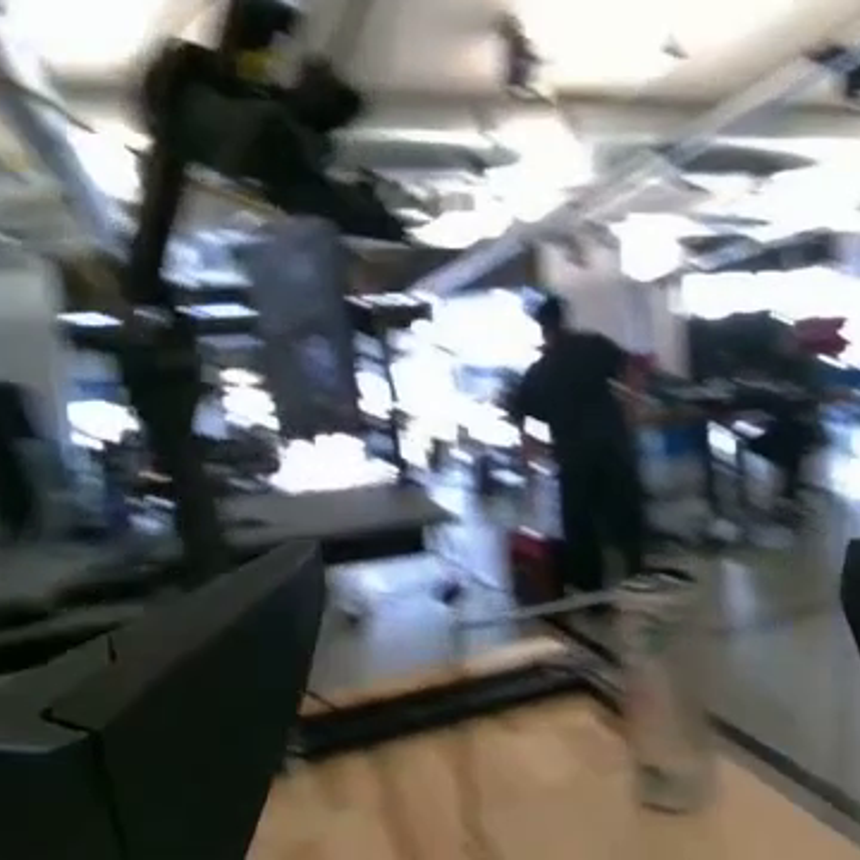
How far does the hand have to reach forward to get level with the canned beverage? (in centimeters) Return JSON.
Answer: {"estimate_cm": 33.2}
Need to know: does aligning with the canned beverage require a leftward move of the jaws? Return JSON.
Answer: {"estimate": false}
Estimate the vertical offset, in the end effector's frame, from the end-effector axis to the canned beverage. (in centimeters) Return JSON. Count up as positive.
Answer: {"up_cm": -27.0}
